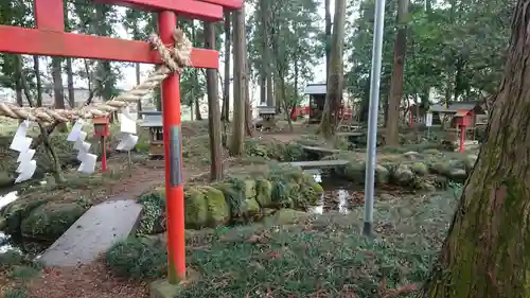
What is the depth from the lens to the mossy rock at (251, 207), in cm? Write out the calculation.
Opposite edges: (240, 206), (259, 206)
Real size across the line of sight ≈ 32.5 cm
Apparent size = 259 − 240 = 19 px
Focal length ≈ 370 px
Depth = focal length × real size / apparent size = 370 × 32.5 / 19 = 632.9 cm
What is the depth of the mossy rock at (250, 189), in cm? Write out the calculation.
Opposite edges: (249, 179), (250, 198)
Real size across the line of sight ≈ 33.3 cm
Apparent size = √((250 − 249)² + (198 − 179)²) = 19 px
Depth = focal length × real size / apparent size = 370 × 33.3 / 19 = 648.5 cm
